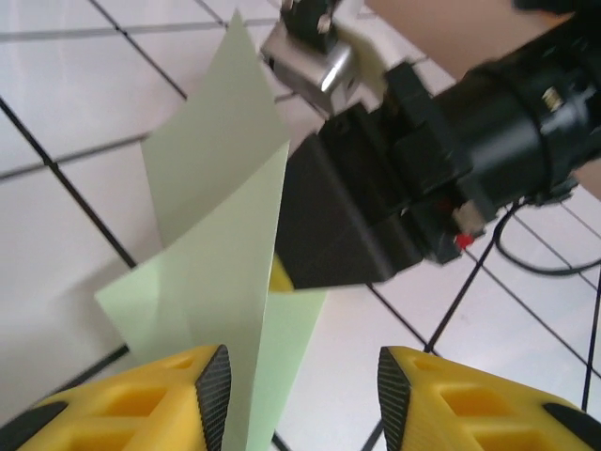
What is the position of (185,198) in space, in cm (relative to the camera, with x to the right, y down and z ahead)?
(-5.7, -1.4, 18.6)

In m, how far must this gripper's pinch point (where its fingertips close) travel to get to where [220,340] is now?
0.05

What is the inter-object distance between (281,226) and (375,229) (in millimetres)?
33

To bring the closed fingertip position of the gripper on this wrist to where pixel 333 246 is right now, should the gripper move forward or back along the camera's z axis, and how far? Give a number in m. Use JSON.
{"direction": "forward", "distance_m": 0.037}

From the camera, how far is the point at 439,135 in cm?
11.5

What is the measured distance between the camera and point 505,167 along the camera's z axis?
13.2 cm

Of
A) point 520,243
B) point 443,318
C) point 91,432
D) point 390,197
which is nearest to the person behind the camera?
point 91,432

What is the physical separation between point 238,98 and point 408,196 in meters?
0.08

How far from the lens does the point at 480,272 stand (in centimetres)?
27.3

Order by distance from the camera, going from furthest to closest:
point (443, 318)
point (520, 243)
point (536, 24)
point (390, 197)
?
point (536, 24)
point (520, 243)
point (443, 318)
point (390, 197)

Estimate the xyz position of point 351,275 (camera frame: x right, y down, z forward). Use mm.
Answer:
(18, 17, 129)

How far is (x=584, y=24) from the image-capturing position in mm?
134

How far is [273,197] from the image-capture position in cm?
13.0

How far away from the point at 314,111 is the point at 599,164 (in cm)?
41.9

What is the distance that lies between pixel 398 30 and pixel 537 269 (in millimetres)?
438

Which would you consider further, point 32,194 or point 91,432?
point 32,194

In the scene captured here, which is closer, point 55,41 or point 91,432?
point 91,432

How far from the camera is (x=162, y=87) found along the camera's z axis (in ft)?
0.82

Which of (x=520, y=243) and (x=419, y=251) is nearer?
(x=419, y=251)

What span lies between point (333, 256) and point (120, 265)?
0.10 meters

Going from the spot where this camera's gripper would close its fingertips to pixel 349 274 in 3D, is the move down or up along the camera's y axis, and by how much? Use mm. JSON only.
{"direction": "up", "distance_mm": 18}

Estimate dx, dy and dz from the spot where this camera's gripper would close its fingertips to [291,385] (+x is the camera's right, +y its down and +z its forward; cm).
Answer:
(-0.5, 3.7, 7.4)

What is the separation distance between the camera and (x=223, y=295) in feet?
0.45

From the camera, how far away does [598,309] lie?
31.0cm

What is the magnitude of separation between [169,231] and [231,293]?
0.218 ft

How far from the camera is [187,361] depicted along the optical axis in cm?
8.2

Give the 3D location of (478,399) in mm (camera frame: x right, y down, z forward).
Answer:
(35, 34, 72)
